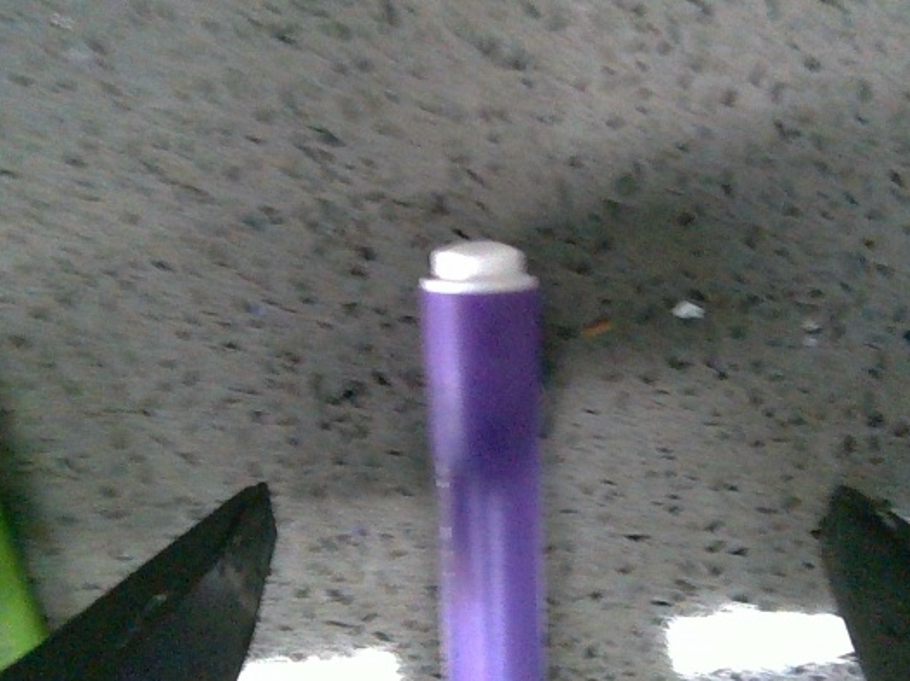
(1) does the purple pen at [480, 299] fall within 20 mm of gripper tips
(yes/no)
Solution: no
